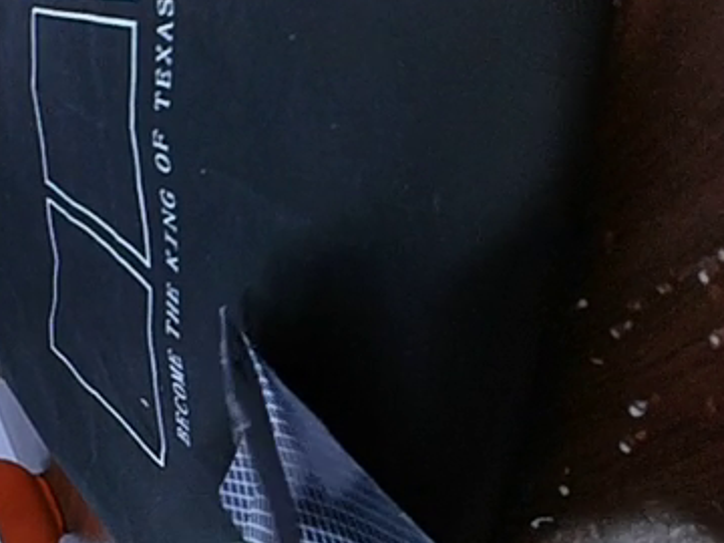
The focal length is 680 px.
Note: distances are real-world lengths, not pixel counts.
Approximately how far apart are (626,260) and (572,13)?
0.03 metres

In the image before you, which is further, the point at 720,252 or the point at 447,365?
the point at 447,365

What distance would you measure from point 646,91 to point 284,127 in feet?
0.22

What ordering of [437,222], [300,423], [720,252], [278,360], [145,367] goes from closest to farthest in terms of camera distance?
1. [720,252]
2. [437,222]
3. [300,423]
4. [278,360]
5. [145,367]

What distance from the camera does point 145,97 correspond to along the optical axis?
16.2 cm

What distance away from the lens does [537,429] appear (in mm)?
100

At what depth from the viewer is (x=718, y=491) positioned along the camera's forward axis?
79 millimetres

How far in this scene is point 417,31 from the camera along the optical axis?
0.09m

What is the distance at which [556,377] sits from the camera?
9.6 centimetres

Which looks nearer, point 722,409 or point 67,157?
point 722,409

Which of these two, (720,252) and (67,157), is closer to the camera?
(720,252)

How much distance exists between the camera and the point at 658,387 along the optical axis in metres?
0.08

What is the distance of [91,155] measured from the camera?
0.20 metres

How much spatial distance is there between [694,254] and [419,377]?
1.99 inches

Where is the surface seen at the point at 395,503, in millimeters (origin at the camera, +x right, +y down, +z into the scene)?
(6, 41, 116)

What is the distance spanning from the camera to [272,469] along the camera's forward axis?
0.378 feet

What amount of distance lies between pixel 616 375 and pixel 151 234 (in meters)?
0.13

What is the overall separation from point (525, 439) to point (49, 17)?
8.07 inches

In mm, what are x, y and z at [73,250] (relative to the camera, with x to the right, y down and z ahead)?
(-110, -8, 244)

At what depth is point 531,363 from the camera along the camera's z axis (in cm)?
9.4

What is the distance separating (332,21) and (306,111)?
1.7 centimetres

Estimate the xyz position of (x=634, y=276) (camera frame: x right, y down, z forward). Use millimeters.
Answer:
(35, 1, 82)

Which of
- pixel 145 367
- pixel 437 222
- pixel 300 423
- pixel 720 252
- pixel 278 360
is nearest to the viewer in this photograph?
pixel 720 252
